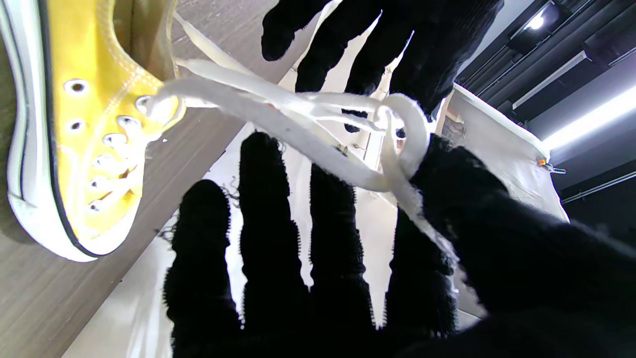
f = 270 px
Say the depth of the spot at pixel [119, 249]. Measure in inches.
13.5 inches
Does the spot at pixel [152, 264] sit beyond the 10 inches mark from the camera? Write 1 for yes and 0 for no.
1
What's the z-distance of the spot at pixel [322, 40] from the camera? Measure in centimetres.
18.0 centimetres
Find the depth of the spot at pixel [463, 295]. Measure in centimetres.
58.1 centimetres
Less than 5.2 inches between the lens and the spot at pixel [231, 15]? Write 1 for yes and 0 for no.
0
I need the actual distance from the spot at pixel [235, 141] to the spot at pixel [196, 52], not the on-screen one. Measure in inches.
12.1 inches
